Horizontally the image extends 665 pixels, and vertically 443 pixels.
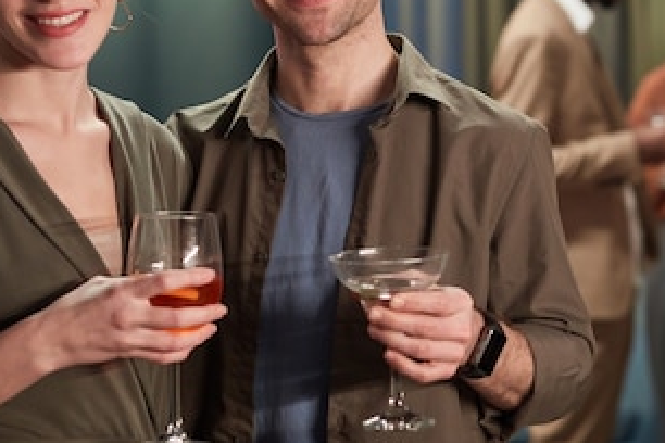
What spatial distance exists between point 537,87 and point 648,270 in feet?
2.45

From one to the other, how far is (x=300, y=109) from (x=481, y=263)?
0.22 metres

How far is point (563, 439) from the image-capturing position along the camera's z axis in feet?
10.5

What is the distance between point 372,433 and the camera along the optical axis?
4.61 feet

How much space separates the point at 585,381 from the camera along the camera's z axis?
4.86ft

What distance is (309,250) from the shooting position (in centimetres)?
143

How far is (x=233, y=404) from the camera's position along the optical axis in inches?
56.4

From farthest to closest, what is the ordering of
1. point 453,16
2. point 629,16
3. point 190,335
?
1. point 629,16
2. point 453,16
3. point 190,335

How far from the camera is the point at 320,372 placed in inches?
56.2

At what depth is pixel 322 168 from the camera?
1.44 m

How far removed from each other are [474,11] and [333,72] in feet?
4.99

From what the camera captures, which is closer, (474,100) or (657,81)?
(474,100)

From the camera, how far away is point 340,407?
1412mm

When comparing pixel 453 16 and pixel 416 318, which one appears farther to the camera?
pixel 453 16

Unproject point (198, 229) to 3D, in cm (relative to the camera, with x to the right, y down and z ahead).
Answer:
(-11, 1, 132)

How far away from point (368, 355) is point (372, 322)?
0.53ft

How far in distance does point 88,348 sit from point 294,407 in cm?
25

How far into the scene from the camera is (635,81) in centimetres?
364

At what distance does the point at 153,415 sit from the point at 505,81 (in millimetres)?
1699

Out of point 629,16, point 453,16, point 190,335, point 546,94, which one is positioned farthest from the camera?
point 629,16

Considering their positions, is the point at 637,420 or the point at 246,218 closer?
the point at 246,218

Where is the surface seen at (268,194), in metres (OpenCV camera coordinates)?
(-0.06, -0.03, 1.43)

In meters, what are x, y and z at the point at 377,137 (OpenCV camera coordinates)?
(0.04, -0.08, 1.41)
